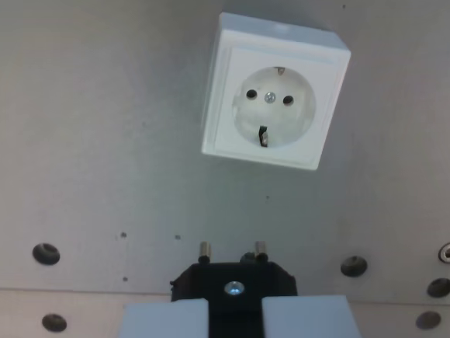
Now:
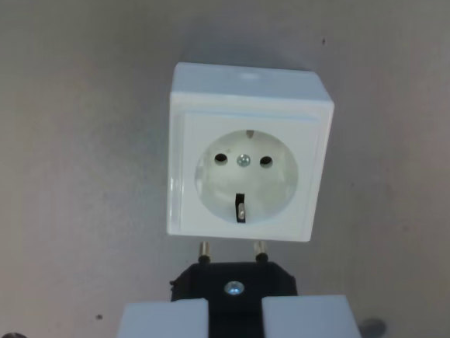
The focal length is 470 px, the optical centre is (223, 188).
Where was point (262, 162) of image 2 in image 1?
[285, 101]
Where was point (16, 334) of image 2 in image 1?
[47, 246]
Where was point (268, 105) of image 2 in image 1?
[299, 47]
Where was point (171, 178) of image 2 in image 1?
[212, 102]
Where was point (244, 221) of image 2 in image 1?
[266, 145]
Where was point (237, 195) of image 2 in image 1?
[261, 127]
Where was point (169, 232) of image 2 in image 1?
[203, 152]
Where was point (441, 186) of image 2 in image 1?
[426, 143]
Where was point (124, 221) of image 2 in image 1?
[156, 149]
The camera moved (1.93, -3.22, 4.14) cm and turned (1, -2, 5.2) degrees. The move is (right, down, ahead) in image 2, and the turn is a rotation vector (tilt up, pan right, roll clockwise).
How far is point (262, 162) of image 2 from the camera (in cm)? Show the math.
In image 1: (285, 101)
Lens distortion: small
With the camera's turn undone = (285, 101) rotated by (-1, 2, -5.2) degrees = (294, 103)
Parallax in y = 103 - 162 = -59 px
Pixels from centre = 103 - 188 = -85 px
Depth = (focal length * move down - pixels from centre * move ahead) / parallax = (470 * (-3.22) - (-85) * 4.14) / (-59) = (-1513.4 - (-351.9)) / (-59) = -1161.5 / (-59) = 19.7 cm
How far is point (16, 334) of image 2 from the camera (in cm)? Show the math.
In image 1: (47, 246)
Lens distortion: small
With the camera's turn undone = (47, 246) rotated by (-1, 2, -5.2) degrees = (71, 268)
Parallax in y = 268 - 334 = -66 px
Pixels from centre = 268 - 188 = 80 px
Depth = (focal length * move down - pixels from centre * move ahead) / parallax = (470 * (-3.22) - 80 * 4.14) / (-66) = (-1513.4 - 331.2) / (-66) = -1844.6 / (-66) = 27.9 cm
